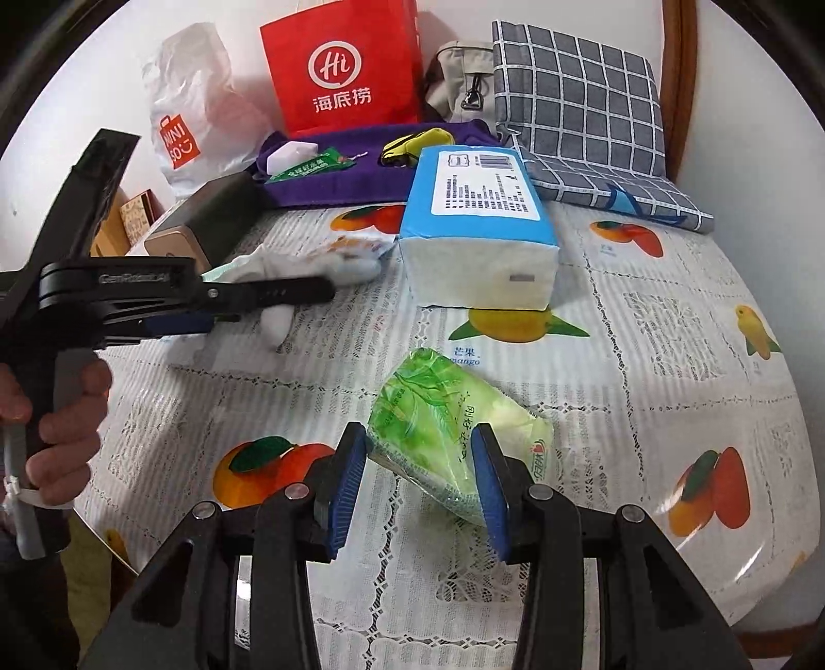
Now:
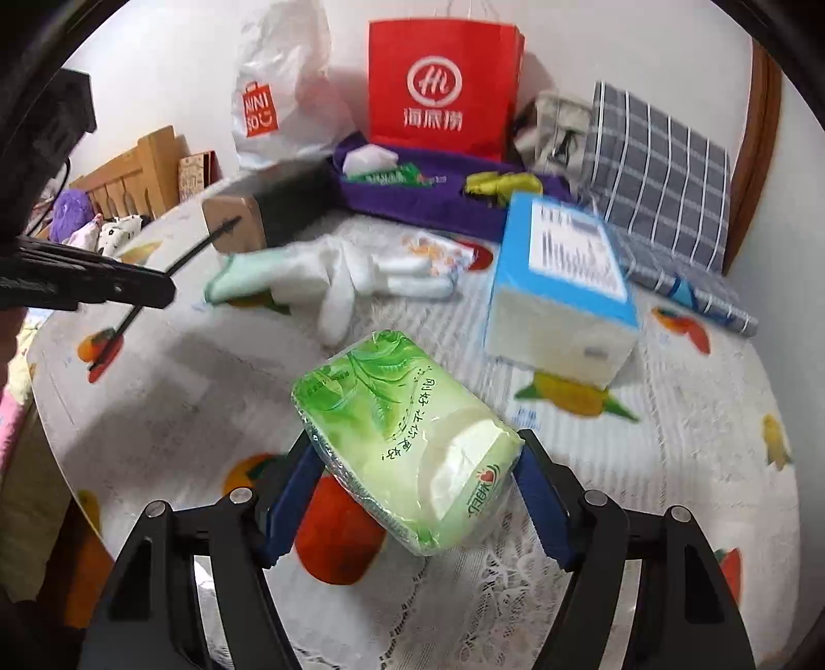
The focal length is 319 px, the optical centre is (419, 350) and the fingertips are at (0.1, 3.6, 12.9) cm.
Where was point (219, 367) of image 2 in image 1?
[190, 386]
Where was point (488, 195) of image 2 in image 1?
[400, 157]
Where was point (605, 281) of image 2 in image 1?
[514, 208]
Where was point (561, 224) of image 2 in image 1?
[469, 165]
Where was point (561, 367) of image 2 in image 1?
[493, 300]
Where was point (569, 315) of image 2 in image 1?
[477, 250]
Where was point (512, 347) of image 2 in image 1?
[438, 293]
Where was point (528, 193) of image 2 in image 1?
[437, 145]
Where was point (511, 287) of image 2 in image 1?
[414, 237]
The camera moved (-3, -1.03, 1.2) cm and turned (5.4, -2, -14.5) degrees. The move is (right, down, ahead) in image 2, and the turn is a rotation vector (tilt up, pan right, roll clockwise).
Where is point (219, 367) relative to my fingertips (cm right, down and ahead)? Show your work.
Match in image 1: (190, 386)
Lens distortion: too large to triangulate
Depth by eye: about 17.5 cm
Right of the camera: about -12.8 cm
Down from the camera: about 1.1 cm
Offset = (right, down, depth) - fingertips = (-12.8, 1.1, 17.5) - (0.1, 3.6, 12.9) = (-12.9, -2.5, 4.6) cm
Between the fingers? no
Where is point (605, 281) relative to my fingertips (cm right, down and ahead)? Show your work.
Match in image 1: (514, 208)
Lens distortion: too large to triangulate
Depth by eye: about 16.3 cm
Right of the camera: about 11.0 cm
Down from the camera: about -4.1 cm
Offset = (right, down, depth) - fingertips = (11.0, -4.1, 16.3) - (0.1, 3.6, 12.9) = (10.9, -7.7, 3.4) cm
Between the fingers? no
